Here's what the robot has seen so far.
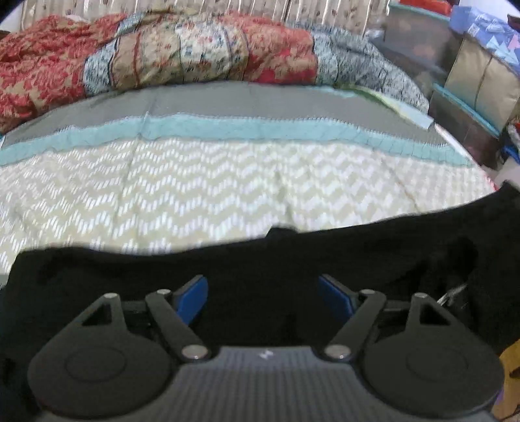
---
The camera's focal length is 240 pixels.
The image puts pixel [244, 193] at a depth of 30.4 cm.
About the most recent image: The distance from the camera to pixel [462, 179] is 44.3 cm.
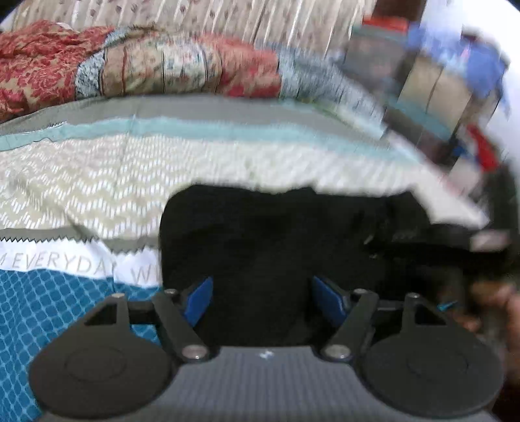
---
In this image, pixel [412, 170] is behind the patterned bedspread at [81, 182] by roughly 37.4 cm.
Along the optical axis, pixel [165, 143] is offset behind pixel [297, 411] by 35.3 cm.
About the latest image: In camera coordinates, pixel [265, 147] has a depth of 46.9 cm.
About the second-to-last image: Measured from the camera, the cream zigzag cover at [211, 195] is 29.2 cm away.
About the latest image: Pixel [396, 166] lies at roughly 60.1 cm from the camera.
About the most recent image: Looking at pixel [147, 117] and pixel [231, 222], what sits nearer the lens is pixel [231, 222].
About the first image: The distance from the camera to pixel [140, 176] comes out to 29.0 cm.
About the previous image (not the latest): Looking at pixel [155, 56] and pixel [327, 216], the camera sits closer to pixel [327, 216].
